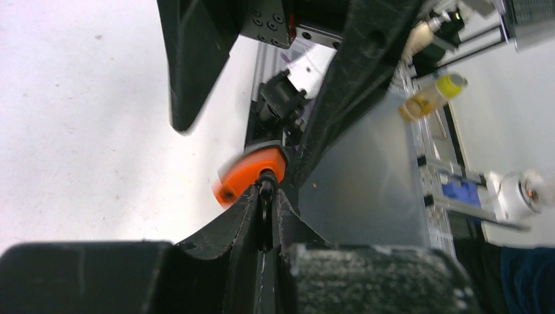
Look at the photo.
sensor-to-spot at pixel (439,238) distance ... 720 millimetres
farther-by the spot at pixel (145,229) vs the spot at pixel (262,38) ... 266 millimetres
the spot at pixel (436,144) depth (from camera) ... 2358 millimetres
